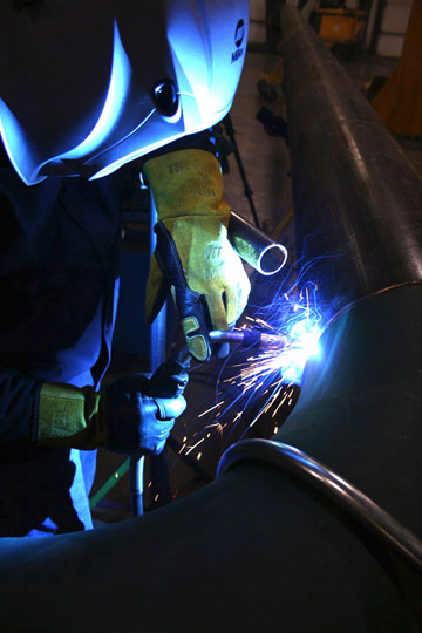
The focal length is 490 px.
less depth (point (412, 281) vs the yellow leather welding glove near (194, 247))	Point (412, 281)
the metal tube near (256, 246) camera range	66 centimetres
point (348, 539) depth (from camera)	28 centimetres
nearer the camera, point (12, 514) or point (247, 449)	Point (247, 449)
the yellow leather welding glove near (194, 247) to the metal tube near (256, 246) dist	9 centimetres
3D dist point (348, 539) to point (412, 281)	24 centimetres
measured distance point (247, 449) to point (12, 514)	44 centimetres
